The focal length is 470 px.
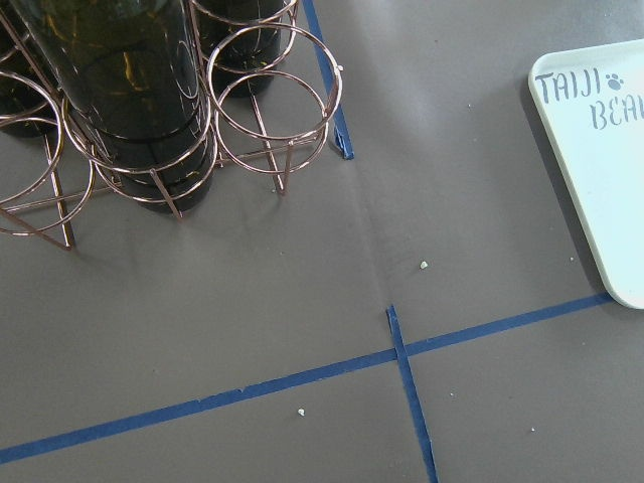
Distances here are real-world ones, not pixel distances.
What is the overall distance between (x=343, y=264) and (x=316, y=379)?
0.323 feet

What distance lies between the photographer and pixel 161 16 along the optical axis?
207mm

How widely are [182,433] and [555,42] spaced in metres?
0.522

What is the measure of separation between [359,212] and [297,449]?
0.662 feet

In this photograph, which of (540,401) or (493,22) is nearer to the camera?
(540,401)

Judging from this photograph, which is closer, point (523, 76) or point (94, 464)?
point (94, 464)

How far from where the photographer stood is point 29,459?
33.3cm

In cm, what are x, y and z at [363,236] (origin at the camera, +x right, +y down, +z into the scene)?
(3.6, -0.6, 41.2)

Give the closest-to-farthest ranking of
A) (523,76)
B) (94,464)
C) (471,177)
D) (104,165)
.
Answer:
(104,165)
(94,464)
(471,177)
(523,76)

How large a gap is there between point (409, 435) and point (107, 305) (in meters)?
0.262

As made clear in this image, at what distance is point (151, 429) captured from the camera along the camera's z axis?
0.350 meters

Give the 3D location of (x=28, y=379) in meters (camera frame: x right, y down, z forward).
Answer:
(-0.217, 0.100, 0.344)

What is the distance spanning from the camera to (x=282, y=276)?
39.2cm

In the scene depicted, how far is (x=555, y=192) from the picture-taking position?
45.4cm

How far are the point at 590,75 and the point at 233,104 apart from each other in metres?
0.372

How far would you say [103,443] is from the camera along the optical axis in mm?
343

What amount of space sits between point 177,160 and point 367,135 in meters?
0.198

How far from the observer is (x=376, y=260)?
16.11 inches

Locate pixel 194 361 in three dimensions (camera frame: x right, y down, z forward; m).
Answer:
(-0.100, 0.092, 0.366)

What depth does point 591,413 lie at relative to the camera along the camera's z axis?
1.344ft

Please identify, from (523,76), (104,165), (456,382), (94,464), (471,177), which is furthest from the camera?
(523,76)

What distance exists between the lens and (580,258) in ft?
1.451

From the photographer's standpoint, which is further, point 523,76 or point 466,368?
point 523,76
